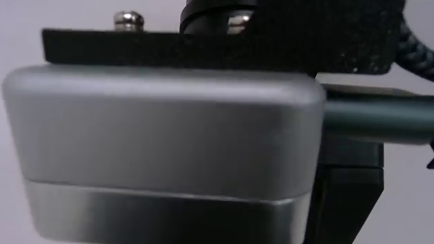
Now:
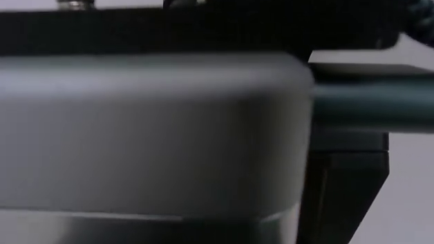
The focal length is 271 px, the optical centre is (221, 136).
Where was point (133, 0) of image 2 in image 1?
[156, 18]
